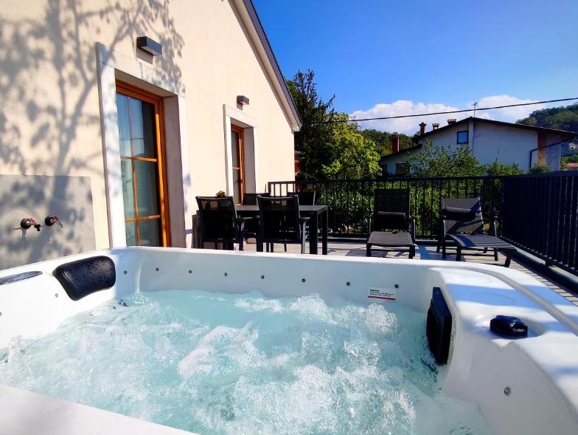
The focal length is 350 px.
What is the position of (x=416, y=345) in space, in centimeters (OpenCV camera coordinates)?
(60, 60, 168)

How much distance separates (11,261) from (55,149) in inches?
32.7

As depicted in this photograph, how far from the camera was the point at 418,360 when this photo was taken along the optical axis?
5.22 ft

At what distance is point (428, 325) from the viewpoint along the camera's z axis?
1703 millimetres

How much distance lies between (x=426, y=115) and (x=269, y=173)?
11.1 metres

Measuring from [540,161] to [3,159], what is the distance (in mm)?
23993

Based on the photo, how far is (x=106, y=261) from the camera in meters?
2.29

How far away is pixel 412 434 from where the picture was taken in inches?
46.7

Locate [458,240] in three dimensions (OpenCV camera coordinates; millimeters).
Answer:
(1779, 242, 3785)

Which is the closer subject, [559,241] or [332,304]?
[332,304]

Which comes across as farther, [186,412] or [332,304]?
[332,304]

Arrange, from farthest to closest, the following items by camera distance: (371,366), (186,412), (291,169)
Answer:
1. (291,169)
2. (371,366)
3. (186,412)

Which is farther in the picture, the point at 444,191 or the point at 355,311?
the point at 444,191

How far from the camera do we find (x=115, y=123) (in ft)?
9.56

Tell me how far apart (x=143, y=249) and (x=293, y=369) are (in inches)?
60.1

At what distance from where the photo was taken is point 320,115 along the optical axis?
15497 millimetres

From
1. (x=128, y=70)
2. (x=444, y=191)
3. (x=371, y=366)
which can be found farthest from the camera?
(x=444, y=191)

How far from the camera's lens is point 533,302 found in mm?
1410

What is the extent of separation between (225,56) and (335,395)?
16.5ft

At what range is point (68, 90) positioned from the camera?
2.51 metres

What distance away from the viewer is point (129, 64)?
309cm

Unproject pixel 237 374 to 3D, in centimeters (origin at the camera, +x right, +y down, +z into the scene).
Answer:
(-23, 69, 152)

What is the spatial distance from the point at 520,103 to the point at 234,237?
15.5 metres
